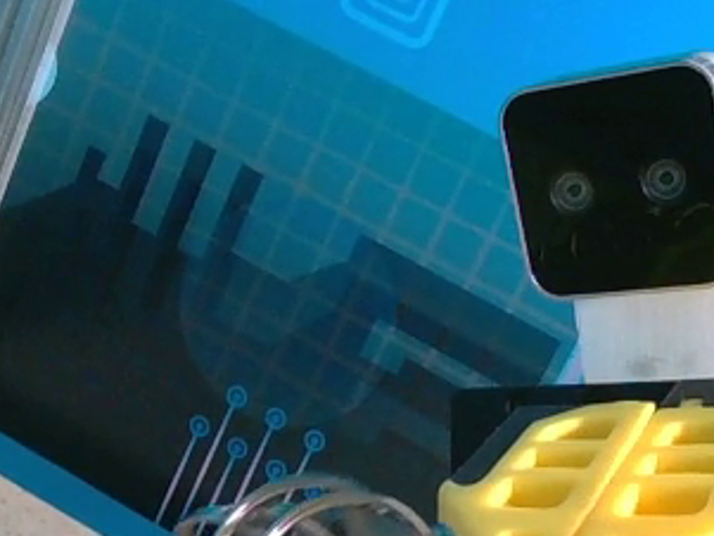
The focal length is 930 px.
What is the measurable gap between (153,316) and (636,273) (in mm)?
649

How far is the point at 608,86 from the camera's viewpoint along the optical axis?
6.54 inches

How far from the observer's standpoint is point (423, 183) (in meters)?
0.693

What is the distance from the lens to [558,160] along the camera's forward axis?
6.81 inches

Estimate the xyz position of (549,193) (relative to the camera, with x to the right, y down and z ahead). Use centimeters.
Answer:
(3.7, -1.4, 17.5)

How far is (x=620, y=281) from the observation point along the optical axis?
0.173m

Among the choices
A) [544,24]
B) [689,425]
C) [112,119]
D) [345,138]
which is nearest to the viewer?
[689,425]

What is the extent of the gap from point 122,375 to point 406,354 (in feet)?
0.810

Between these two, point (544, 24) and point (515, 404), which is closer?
point (515, 404)

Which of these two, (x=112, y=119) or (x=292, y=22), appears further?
(x=112, y=119)

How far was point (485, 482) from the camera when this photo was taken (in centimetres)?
13.1

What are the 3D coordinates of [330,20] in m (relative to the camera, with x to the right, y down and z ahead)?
(-0.017, -0.182, 0.706)

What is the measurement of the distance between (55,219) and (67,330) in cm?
9.2

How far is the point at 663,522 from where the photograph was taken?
4.20 inches

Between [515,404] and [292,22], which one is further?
[292,22]

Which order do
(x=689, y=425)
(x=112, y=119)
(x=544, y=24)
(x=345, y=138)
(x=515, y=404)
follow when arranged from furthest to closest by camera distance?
(x=112, y=119) → (x=345, y=138) → (x=544, y=24) → (x=515, y=404) → (x=689, y=425)

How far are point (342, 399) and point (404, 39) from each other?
0.277 m

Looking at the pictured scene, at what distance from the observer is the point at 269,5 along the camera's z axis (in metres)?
0.721

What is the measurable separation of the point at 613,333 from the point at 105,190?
2.150ft

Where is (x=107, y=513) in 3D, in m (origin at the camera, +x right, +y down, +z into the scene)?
(-0.203, 0.203, 0.790)

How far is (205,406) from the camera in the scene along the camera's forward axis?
775 mm

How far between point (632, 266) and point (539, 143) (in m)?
0.029

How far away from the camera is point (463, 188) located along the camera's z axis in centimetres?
68.3
